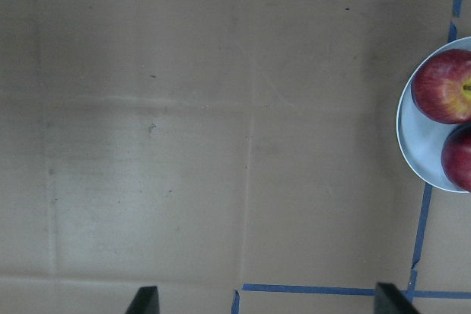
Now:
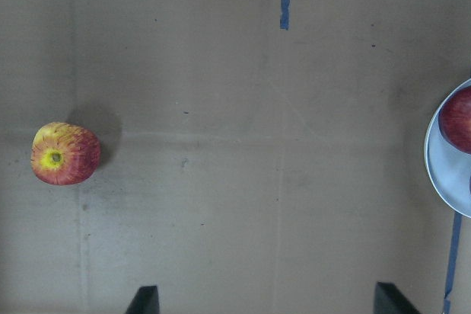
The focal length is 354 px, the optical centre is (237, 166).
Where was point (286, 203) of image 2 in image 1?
[255, 171]
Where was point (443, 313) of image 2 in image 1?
[409, 283]
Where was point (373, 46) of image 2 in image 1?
[347, 9]
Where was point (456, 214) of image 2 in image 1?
[426, 185]
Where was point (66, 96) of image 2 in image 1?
[29, 57]
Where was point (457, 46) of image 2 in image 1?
[434, 11]
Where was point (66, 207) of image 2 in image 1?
[32, 171]
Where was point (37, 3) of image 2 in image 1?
out of view
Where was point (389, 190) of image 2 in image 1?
[360, 160]
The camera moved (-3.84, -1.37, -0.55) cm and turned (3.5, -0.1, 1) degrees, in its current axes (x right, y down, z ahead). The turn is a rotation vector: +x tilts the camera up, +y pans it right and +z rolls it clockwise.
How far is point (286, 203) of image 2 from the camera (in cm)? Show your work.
In image 1: (255, 171)
Lens distortion: small
With the camera's turn undone = (255, 171) rotated by (-3.5, 0.1, -1) degrees = (256, 192)
Parallax in x = 256 - 286 = -30 px
Pixels from centre = 256 - 237 = 19 px
Depth = (focal length · move right - pixels from centre · move ahead) / parallax = (354 · (-3.84) - 19 · (-0.55)) / (-30) = (-1359.36 - (-10.45)) / (-30) = -1348.91 / (-30) = 45.0 cm
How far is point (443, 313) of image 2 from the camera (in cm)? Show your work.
In image 1: (409, 283)
Lens distortion: small
With the camera's turn undone = (409, 283) rotated by (-3.5, 0.1, -1) degrees = (416, 304)
Parallax in x = 416 - 443 = -27 px
Pixels from centre = 416 - 237 = 179 px
Depth = (focal length · move right - pixels from centre · move ahead) / parallax = (354 · (-3.84) - 179 · (-0.55)) / (-27) = (-1359.36 - (-98.45)) / (-27) = -1260.91 / (-27) = 46.7 cm
